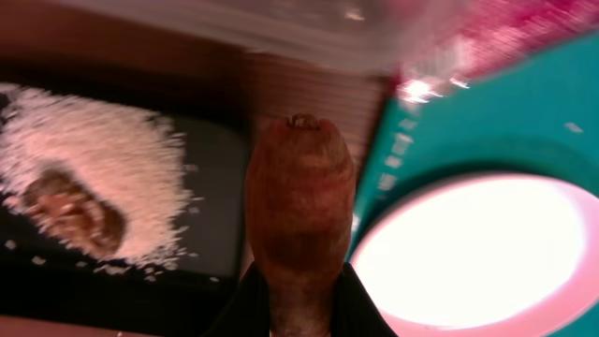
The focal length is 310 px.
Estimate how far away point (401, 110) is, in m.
0.18
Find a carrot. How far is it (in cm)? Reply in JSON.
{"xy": [300, 178], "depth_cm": 6.6}
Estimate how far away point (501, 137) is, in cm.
18.4
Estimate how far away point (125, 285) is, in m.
0.26
